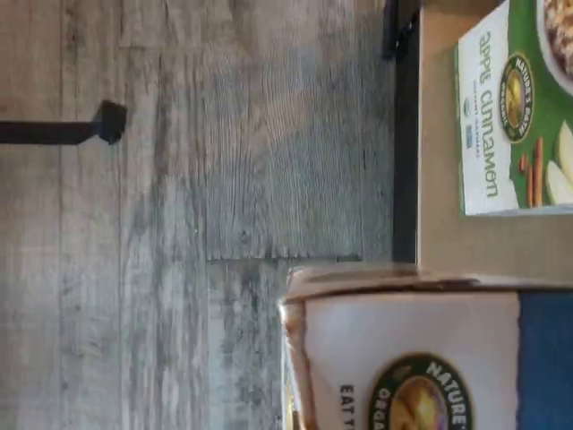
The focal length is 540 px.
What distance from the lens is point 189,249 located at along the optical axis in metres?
0.45

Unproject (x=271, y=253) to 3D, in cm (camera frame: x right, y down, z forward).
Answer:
(-1.9, 2.4, 45.4)

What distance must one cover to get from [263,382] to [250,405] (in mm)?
22

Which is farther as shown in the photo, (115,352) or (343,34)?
(343,34)

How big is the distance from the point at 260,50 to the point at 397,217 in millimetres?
183

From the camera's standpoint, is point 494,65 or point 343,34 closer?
point 494,65

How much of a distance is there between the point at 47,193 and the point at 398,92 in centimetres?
30.1

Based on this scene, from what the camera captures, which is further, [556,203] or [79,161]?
[79,161]

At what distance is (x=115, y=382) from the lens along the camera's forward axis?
0.44 meters

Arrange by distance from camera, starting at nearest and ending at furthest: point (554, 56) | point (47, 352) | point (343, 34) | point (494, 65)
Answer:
1. point (554, 56)
2. point (494, 65)
3. point (47, 352)
4. point (343, 34)

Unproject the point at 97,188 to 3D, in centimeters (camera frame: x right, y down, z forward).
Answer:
(-16.2, -3.0, 44.5)

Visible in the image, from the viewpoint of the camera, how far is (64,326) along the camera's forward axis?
1.437 feet

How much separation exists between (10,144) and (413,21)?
0.33 meters

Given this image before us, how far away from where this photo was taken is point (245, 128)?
0.46 m

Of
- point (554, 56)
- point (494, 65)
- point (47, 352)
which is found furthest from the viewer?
point (47, 352)

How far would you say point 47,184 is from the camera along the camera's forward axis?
0.44 metres

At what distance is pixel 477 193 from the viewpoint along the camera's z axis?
35.9 cm

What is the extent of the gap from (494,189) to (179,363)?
27.8 cm

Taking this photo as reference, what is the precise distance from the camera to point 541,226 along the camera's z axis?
39.2cm

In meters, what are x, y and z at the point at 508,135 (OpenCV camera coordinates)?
(0.124, -0.052, 0.316)

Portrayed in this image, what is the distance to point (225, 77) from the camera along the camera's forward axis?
0.46 metres

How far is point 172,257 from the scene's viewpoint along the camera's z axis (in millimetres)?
447

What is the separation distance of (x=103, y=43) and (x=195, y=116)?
3.80 inches
